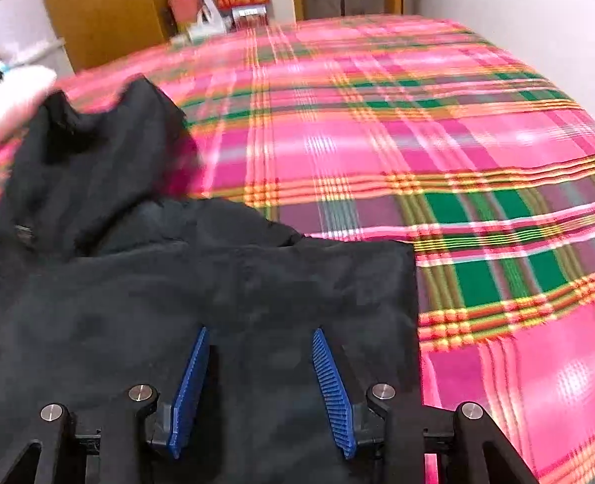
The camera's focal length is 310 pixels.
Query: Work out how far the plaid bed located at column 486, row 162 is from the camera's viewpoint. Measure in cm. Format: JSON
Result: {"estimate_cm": 27.3}
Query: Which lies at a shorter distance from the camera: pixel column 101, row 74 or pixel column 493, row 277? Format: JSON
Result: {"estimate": "pixel column 493, row 277"}
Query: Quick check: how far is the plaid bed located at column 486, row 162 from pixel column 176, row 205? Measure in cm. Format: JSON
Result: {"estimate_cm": 30.1}
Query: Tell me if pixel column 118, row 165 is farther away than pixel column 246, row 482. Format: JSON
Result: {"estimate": true}
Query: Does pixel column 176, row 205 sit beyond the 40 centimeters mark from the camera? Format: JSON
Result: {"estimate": false}
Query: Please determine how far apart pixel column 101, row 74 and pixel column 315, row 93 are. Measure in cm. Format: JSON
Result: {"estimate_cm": 79.9}
